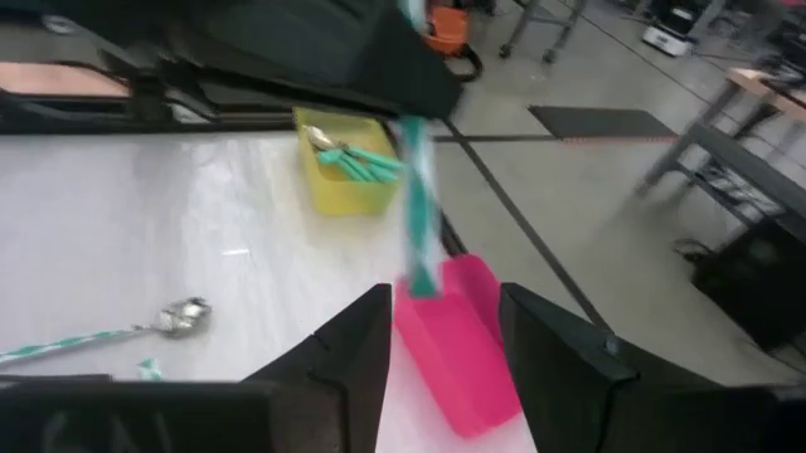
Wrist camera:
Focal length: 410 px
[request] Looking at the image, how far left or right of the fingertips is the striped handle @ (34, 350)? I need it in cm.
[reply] left by 34.5 centimeters
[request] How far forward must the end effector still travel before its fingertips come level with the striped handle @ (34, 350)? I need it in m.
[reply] about 0.205 meters
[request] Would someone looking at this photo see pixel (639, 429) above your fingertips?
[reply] no
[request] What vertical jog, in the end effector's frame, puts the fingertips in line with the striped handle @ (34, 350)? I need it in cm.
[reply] down by 17.5 centimeters
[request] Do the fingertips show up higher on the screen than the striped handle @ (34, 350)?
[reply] yes
